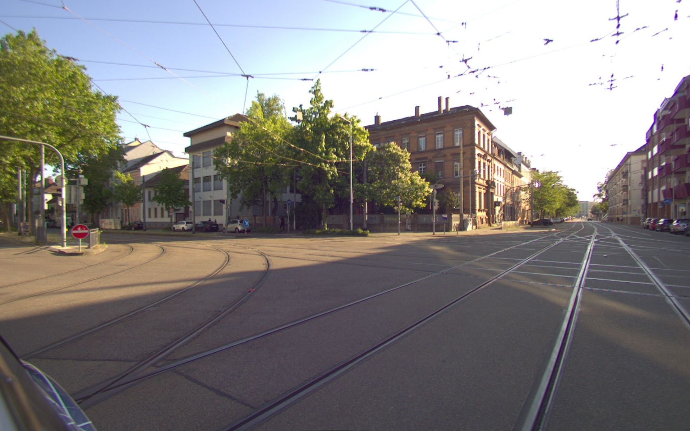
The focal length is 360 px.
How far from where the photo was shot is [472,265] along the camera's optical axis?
11.5m

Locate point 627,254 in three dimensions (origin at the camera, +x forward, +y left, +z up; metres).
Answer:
(14.21, -11.41, -1.57)

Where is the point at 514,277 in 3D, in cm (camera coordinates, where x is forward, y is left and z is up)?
(901, -441, -154)

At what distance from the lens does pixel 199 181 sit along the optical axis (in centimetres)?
5730

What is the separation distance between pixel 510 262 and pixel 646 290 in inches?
190

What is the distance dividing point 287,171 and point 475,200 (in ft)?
85.2

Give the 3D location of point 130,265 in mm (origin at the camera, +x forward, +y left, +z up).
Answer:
(12866, 7488, -1778)

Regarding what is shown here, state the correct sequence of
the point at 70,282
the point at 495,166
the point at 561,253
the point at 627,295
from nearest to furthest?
1. the point at 627,295
2. the point at 70,282
3. the point at 561,253
4. the point at 495,166

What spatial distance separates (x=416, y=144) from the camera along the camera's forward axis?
174 ft

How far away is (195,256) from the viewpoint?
15885 mm

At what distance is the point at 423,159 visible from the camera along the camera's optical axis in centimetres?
5208

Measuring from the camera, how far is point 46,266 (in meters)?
12.5

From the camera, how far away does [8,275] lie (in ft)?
34.1

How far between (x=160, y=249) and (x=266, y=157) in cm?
2102

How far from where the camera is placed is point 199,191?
57.3 m

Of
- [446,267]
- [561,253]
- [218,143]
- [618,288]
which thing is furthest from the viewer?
[218,143]

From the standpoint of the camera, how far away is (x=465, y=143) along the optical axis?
158 ft

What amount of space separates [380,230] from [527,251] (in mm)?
21883

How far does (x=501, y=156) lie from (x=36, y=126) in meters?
66.2

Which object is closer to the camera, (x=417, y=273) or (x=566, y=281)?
(x=566, y=281)

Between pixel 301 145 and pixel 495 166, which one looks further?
pixel 495 166

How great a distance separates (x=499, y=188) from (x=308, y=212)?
125 ft

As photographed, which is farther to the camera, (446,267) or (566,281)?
(446,267)
